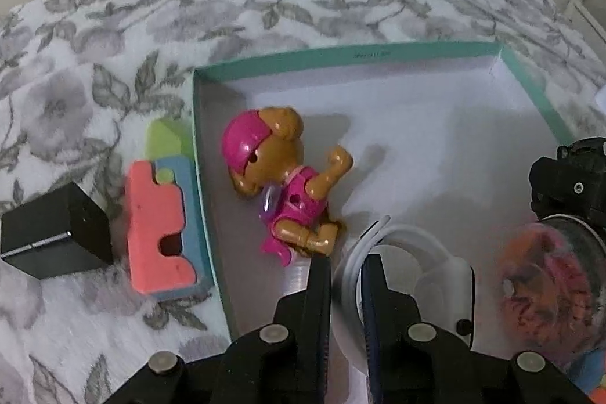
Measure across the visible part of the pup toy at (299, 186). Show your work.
Physical span ≈ 7.3 cm
Edge pixels: (265, 108), (328, 254)
Apparent span = √((328 − 265)² + (254 − 108)²) = 159 px
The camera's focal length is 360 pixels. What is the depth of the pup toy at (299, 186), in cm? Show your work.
Depth = focal length × physical span / apparent span = 360 × 7.3 / 159 = 16.5 cm
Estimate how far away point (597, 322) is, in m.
0.110
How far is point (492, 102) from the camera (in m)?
0.252
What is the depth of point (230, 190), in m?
0.182
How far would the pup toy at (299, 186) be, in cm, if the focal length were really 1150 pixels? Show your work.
Depth = focal length × physical span / apparent span = 1150 × 7.3 / 159 = 52.8 cm
